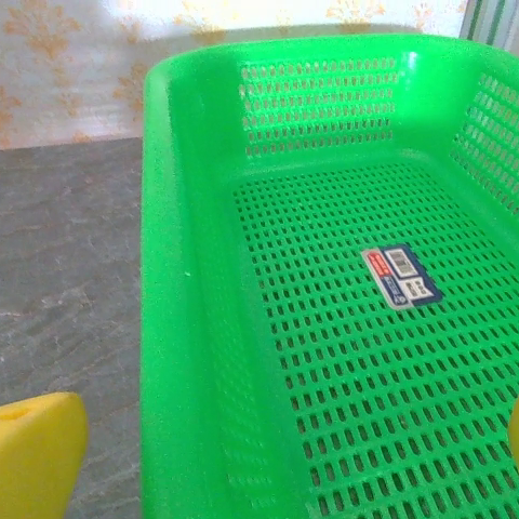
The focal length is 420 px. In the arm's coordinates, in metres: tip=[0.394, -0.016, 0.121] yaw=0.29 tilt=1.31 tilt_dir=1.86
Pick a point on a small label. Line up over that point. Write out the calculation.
Small label: at (407, 287)
Spot straight below the gripper: below the image
Gap right in the image ≈ 0.067 m
Gap up in the image ≈ 0.136 m
Image right, in the arm's axes = (cos(yaw), sin(yaw)) = (cos(0.29), sin(0.29)) = (0.958, 0.286)
Image up, in the arm's axes = (-sin(yaw), cos(yaw)) = (-0.286, 0.958)
Move = gap right · image right + gap up · image up = 0.067 · (0.958, 0.286) + 0.136 · (-0.286, 0.958) = (0.025, 0.149) m
New position = tip + move = (0.394, -0.016) + (0.025, 0.149) = (0.419, 0.133) m
Distance to move = √(0.025² + 0.149²) = 0.151 m
Lined up before moving (within 0.02 m)? 0.151 ≥ 0.02, so no
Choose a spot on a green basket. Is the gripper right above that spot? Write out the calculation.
Green basket: at (306, 395)
Spot straight below the gripper: below the image
Gap right in the image ≈ 0.003 m
Gap up in the image ≈ 0.064 m
Image right, in the arm's axes = (cos(yaw), sin(yaw)) = (cos(0.29), sin(0.29)) = (0.958, 0.286)
Image up, in the arm's axes = (-sin(yaw), cos(yaw)) = (-0.286, 0.958)
Move = gap right · image right + gap up · image up = 0.003 · (0.958, 0.286) + 0.064 · (-0.286, 0.958) = (-0.015, 0.062) m
New position = tip + move = (0.394, -0.016) + (-0.015, 0.062) = (0.379, 0.046) m
Distance to move = √((-0.015)² + 0.062²) = 0.064 m
Lined up (within 0.02 m)? 0.064 ≥ 0.02, so no
